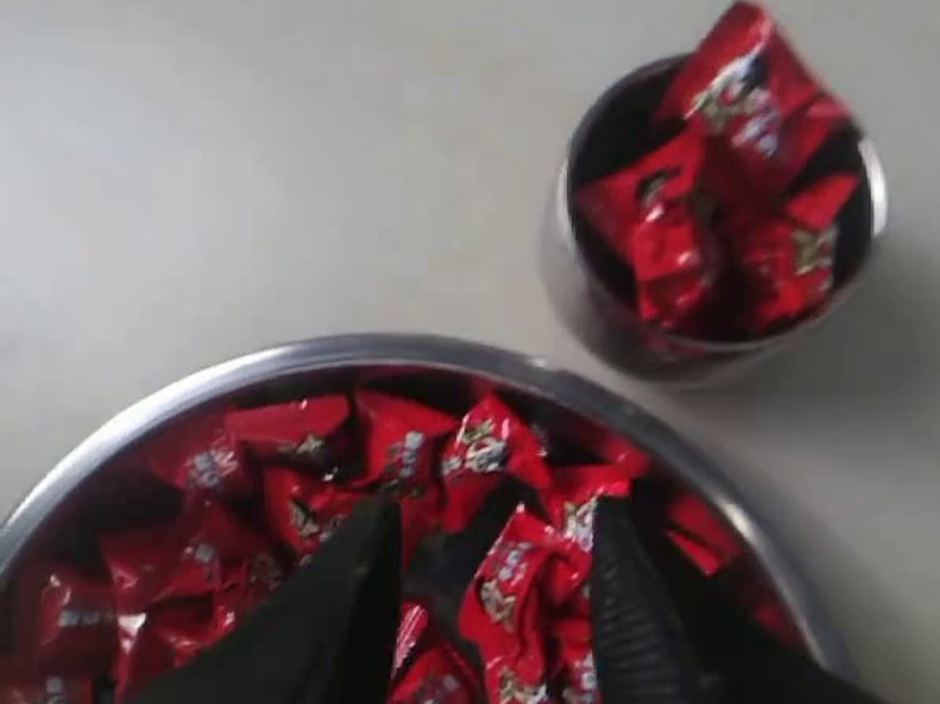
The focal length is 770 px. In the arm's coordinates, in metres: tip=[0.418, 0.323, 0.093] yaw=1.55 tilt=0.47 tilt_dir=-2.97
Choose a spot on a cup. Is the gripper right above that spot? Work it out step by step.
Cup: at (630, 337)
Going straight down, the gripper lands at: (524, 495)
Error right in the picture ~ 0.024 m
Error up in the picture ~ 0.039 m
Picture right, in the arm's axes = (cos(yaw), sin(yaw)) = (cos(1.55), sin(1.55)) = (0.021, 1.000)
Picture up, in the arm's axes = (-sin(yaw), cos(yaw)) = (-1.000, 0.021)
Move = error right * picture right + error up * picture up = 0.024 * (0.021, 1.000) + 0.039 * (-1.000, 0.021) = (-0.038, 0.025) m
Goal = tip + move = (0.418, 0.323) + (-0.038, 0.025) = (0.380, 0.348) m
Length of the move = sqrt((-0.038)**2 + 0.025**2) = 0.045 m
Lined up (within 0.02 m)? 0.045 >= 0.02, so no
